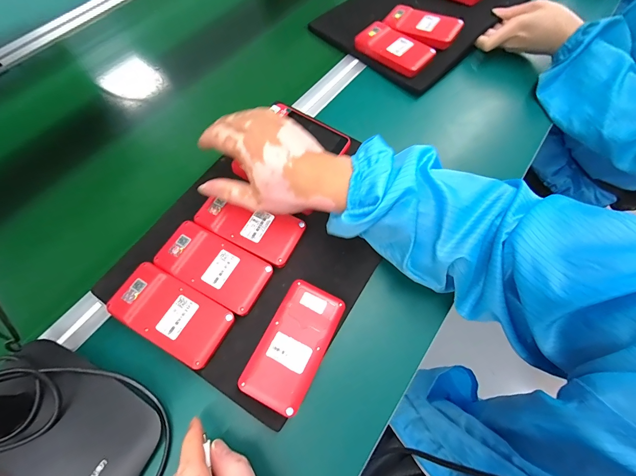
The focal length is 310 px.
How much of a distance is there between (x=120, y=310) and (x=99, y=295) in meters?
0.05

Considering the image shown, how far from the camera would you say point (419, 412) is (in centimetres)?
41.1

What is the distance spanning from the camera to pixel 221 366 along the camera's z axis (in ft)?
1.02

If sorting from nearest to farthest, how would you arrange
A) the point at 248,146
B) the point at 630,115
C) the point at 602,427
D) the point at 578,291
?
the point at 602,427 → the point at 578,291 → the point at 248,146 → the point at 630,115

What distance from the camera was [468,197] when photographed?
0.968 ft

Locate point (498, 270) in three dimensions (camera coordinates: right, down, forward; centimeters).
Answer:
(16.8, 3.1, 28.7)

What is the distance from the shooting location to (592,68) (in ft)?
1.48

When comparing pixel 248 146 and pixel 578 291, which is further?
pixel 248 146

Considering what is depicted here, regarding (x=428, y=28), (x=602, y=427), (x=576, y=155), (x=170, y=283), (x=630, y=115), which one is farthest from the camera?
(x=576, y=155)

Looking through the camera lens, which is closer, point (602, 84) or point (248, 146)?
point (248, 146)

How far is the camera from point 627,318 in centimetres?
20.4

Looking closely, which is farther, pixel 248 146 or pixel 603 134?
pixel 603 134

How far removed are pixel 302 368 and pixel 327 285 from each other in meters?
0.09

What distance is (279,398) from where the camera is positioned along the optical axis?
28.7cm

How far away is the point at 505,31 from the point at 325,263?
1.582 ft

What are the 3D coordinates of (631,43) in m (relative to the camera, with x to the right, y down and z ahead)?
(0.467, -0.290, 0.458)

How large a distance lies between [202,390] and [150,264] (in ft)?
0.49

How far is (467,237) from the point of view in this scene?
0.946ft

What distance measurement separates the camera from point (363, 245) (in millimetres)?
364

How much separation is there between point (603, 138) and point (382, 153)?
0.36 m

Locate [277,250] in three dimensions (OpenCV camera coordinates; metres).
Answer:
(-0.045, 0.014, 0.348)

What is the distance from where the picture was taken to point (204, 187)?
331 millimetres

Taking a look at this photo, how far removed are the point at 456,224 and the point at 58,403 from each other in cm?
39.4
